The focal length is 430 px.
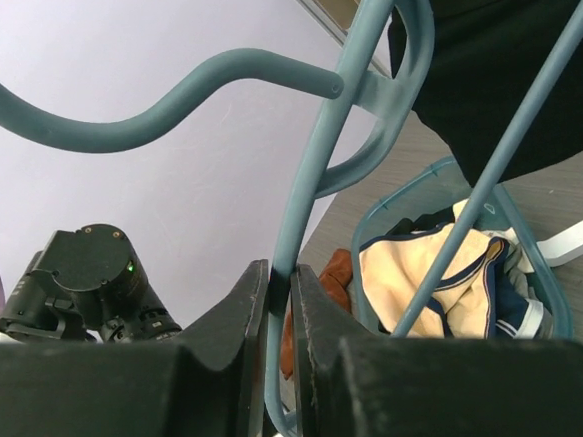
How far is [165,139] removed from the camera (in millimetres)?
854

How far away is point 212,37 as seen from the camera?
858 mm

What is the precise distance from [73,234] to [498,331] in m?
0.450

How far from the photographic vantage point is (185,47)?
0.838 meters

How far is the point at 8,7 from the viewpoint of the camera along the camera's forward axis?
2.284 ft

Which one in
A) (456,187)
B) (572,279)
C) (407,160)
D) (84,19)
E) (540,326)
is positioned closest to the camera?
(540,326)

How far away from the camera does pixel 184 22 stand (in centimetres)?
82.7

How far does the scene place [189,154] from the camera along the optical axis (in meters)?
0.883

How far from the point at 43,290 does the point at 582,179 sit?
25.01 inches

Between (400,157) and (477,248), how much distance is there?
388 millimetres

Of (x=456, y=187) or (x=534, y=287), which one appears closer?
(x=534, y=287)

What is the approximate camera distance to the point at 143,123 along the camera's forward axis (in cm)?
9.8

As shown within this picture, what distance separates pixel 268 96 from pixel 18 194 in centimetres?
52.0

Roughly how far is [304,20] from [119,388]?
101.3cm

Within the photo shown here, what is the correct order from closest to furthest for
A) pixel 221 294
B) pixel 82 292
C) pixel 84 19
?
pixel 82 292 → pixel 84 19 → pixel 221 294

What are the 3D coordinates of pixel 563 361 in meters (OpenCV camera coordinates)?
(0.022, 0.011, 0.034)

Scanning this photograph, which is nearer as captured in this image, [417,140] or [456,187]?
[456,187]

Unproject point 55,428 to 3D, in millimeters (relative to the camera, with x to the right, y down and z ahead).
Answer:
(-17, 15, 30)

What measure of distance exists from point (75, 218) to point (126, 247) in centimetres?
57.3

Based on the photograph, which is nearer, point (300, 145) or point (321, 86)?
point (321, 86)

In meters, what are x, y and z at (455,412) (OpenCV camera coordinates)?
(0.012, 0.014, 0.031)

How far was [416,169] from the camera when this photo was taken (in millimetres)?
833

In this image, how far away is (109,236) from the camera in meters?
0.315
